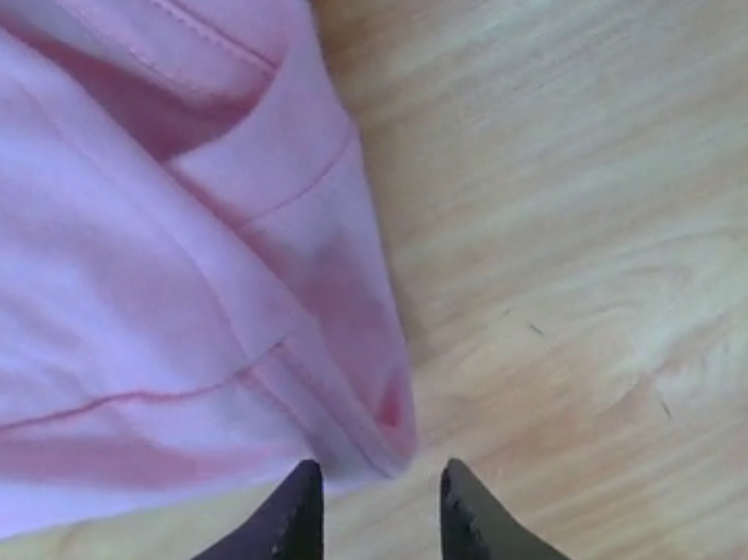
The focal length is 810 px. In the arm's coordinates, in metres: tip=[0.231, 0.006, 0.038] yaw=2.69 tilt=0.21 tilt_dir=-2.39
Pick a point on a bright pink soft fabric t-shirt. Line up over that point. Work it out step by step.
Bright pink soft fabric t-shirt: pixel (55, 260)
Going straight down, the gripper lands at: (376, 429)
Error right in the image ≈ -0.054 m
Error up in the image ≈ 0.038 m
Image right, in the arm's axes = (cos(yaw), sin(yaw)) = (cos(2.69), sin(2.69)) = (-0.900, 0.436)
Image up, in the arm's axes = (-sin(yaw), cos(yaw)) = (-0.436, -0.900)
Move = error right * image right + error up * image up = -0.054 * (-0.900, 0.436) + 0.038 * (-0.436, -0.900) = (0.032, -0.058) m
Goal = tip + move = (0.231, 0.006) + (0.032, -0.058) = (0.263, -0.052) m
Distance to move = sqrt(0.032^2 + (-0.058)^2) = 0.066 m
Lined up before the move (within 0.02 m)? 0.066 >= 0.02, so no
